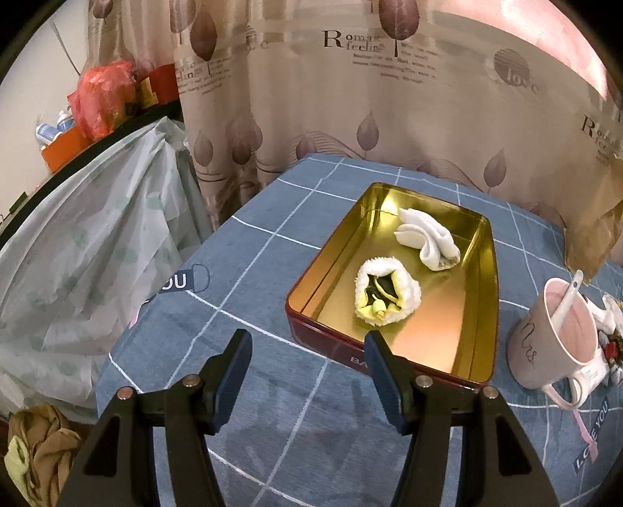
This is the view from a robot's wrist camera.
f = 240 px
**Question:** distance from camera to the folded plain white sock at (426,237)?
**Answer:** Around 23.5 cm

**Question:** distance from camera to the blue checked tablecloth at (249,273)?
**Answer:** Around 27.2 cm

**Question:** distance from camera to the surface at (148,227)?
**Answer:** Around 53.0 cm

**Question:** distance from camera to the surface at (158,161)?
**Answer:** Around 50.7 cm

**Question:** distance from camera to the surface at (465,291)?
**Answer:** Around 23.2 cm

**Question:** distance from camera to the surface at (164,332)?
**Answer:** Around 21.8 cm

